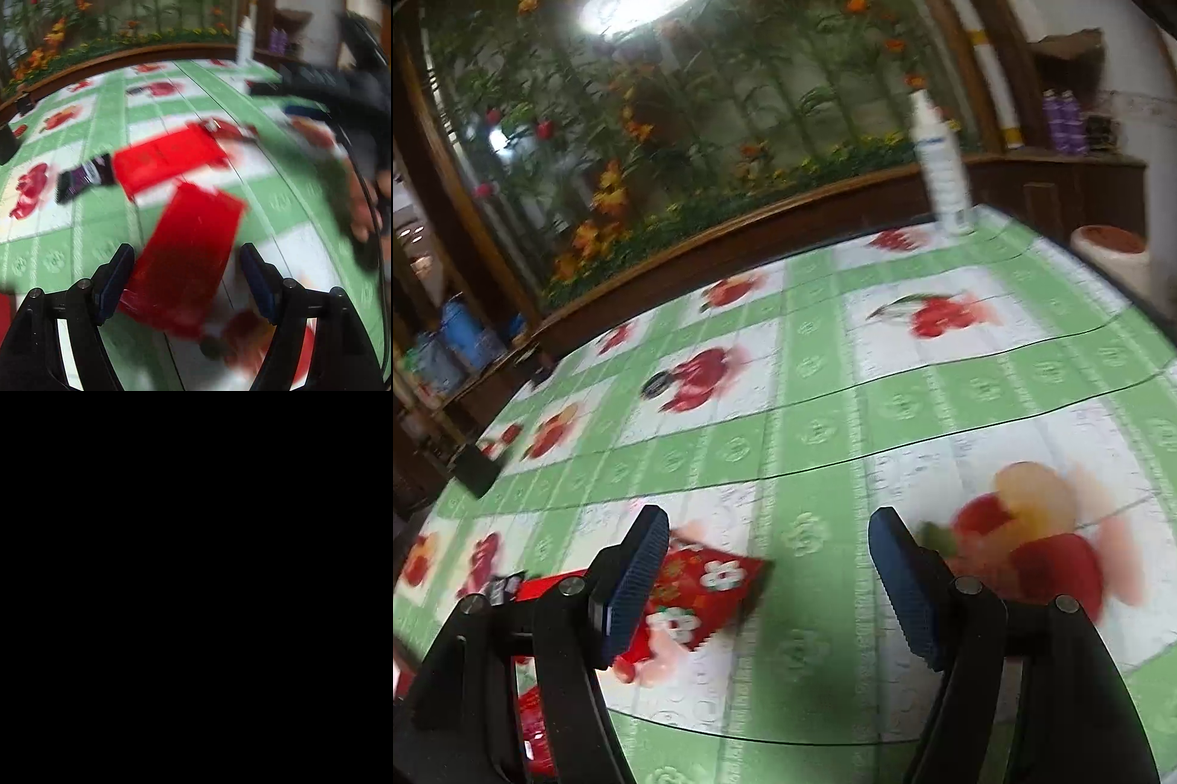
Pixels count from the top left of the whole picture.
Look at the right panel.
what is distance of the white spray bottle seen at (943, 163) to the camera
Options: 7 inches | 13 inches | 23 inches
13 inches
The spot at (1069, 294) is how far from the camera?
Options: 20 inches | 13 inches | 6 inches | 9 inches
9 inches
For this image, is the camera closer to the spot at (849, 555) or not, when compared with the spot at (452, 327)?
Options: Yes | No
Yes
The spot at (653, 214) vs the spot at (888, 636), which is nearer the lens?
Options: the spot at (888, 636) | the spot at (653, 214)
the spot at (888, 636)
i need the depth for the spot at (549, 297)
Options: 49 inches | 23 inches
49 inches
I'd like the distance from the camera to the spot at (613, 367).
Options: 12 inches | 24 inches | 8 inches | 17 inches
17 inches
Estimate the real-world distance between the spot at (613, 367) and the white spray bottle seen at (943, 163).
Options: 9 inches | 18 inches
18 inches
